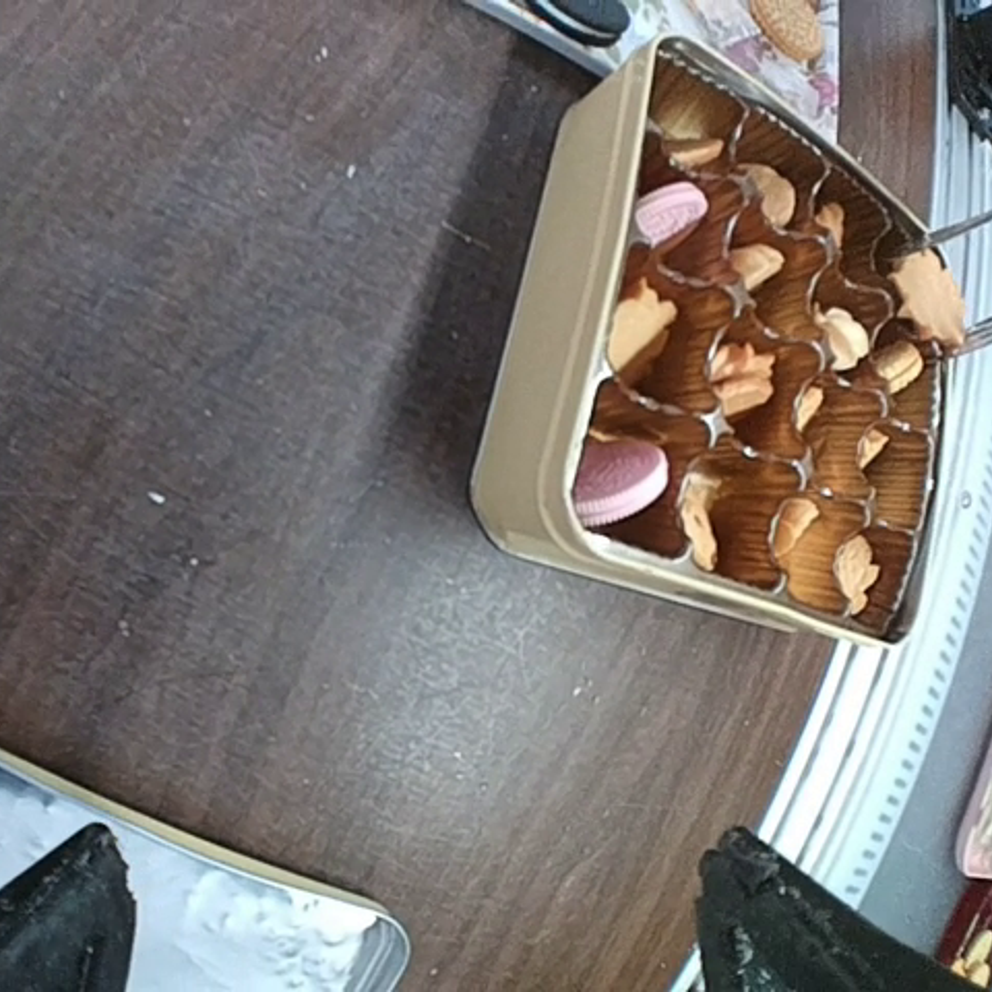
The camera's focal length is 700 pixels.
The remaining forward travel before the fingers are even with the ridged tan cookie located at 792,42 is 27.7 cm.
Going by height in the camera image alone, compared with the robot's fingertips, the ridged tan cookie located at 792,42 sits higher.
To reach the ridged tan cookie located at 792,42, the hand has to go right.
